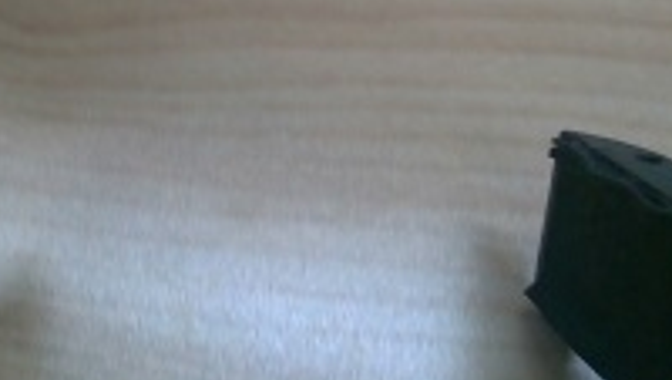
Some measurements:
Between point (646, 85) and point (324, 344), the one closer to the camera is point (324, 344).
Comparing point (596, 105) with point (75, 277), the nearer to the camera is point (75, 277).
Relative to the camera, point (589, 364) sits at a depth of 0.102 m.
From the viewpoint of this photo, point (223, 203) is 0.113 m away.
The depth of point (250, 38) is 0.128 m.
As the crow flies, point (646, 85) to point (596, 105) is 0.010 m.
